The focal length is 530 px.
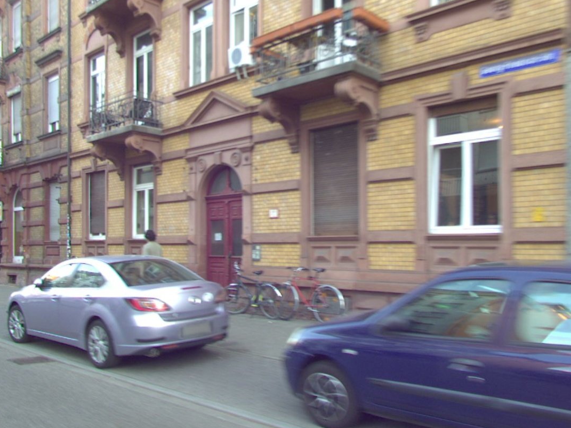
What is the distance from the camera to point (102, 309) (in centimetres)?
674

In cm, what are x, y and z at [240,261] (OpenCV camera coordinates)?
(-122, 125, 1421)

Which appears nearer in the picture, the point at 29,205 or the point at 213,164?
the point at 213,164

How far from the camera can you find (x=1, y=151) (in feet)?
69.8

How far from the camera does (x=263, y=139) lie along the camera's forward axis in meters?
11.5

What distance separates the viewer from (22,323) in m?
8.36

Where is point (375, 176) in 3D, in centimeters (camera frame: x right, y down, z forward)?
(158, -64, 966)

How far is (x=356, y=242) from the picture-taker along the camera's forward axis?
32.5 ft

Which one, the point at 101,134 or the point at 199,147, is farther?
the point at 101,134

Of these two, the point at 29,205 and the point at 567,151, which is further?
the point at 29,205

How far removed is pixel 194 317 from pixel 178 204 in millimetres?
6844

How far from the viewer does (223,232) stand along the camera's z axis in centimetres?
1363

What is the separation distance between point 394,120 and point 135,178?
8374 millimetres

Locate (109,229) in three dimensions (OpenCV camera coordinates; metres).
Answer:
(-5.25, 0.44, 15.51)

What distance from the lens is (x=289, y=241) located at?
1089 centimetres

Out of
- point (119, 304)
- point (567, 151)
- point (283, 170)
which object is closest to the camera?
point (119, 304)

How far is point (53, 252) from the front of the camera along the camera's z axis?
18.1 m

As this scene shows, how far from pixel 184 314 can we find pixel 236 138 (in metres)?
6.13

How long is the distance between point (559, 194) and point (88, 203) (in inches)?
531

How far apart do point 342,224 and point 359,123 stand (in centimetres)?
187

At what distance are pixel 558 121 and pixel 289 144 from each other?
4.88m

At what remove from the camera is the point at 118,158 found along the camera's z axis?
49.3 feet

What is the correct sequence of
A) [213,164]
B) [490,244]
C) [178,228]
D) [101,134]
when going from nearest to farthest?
[490,244]
[213,164]
[178,228]
[101,134]
